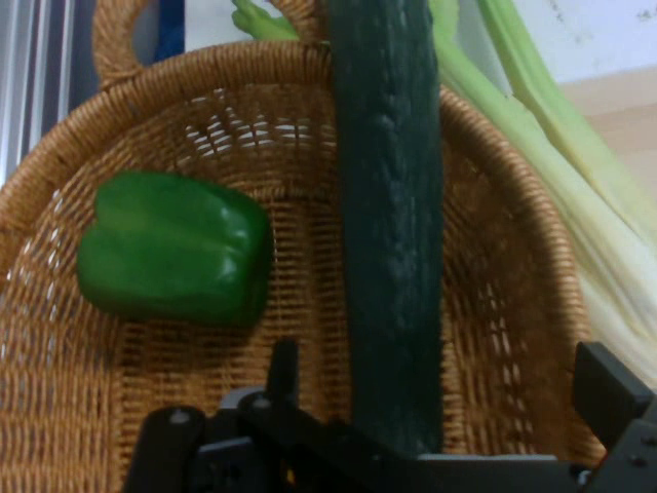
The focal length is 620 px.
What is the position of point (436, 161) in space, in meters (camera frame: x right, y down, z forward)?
(0.041, -0.032, 0.237)

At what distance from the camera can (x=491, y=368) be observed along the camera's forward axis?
0.278m

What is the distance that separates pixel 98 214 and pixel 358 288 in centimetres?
12.1

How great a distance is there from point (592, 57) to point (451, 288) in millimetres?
149

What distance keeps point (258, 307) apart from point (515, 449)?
0.130 m

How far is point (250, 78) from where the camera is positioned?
0.286 meters

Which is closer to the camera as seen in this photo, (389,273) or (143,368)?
(389,273)

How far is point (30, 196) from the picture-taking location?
0.289 m

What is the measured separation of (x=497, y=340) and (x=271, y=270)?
0.115m

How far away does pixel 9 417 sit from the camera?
289mm

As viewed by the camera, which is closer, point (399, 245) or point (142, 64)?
point (399, 245)

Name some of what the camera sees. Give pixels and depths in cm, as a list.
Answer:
- cucumber (390, 205): 23.1 cm
- basket (513, 309): 26.4 cm
- green bell pepper (176, 248): 26.6 cm

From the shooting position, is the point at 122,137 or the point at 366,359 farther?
the point at 122,137

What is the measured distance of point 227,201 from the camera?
27.4 cm

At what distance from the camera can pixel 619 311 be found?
0.252 metres

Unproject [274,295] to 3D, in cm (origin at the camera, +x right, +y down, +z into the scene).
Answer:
(-2.8, 2.5, 31.7)

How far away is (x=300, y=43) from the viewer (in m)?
0.268

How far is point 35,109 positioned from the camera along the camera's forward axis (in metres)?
0.427
